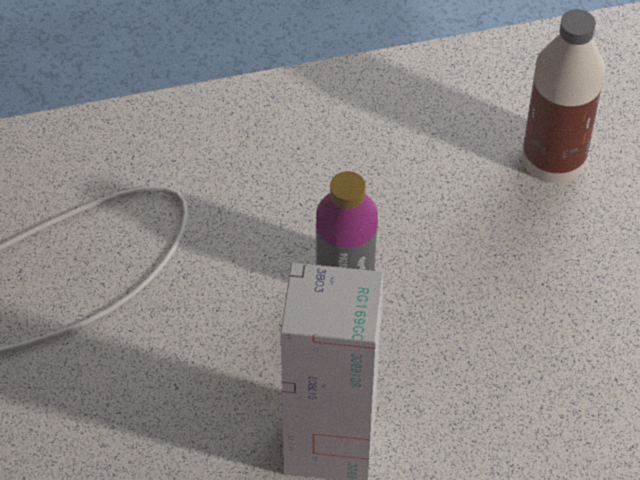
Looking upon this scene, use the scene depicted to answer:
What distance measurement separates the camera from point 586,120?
1.581m

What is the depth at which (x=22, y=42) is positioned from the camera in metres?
2.691

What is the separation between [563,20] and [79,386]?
0.521 meters

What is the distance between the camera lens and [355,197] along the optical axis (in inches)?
57.87

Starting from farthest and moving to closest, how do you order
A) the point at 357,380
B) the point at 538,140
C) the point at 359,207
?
the point at 538,140, the point at 359,207, the point at 357,380

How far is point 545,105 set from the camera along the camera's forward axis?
1568 mm

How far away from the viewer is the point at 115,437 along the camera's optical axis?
1487 mm

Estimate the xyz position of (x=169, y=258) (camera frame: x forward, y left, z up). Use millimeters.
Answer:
(1592, 136, -17)

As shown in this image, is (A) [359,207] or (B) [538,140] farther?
(B) [538,140]

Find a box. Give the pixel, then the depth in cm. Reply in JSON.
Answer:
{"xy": [330, 370], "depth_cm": 132.4}

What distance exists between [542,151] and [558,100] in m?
0.076

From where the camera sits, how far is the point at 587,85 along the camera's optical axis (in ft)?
5.053

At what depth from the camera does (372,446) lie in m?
1.483

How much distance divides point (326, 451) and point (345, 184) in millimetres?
224

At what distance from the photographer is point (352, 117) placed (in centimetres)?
169.2

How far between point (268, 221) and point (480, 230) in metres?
0.194

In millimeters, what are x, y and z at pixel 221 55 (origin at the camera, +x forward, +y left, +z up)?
(2677, 149, 280)
